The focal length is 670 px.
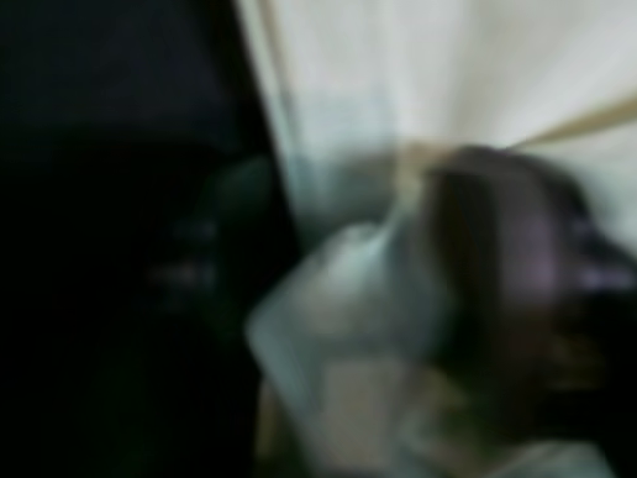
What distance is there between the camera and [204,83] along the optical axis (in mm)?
126

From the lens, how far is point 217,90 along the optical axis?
4.91 inches

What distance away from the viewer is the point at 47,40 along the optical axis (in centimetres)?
13.5

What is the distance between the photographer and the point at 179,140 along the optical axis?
13.3cm

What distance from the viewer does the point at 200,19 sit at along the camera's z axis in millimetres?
123

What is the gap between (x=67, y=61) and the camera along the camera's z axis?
0.136 metres

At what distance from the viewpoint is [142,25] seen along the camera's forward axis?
0.418ft
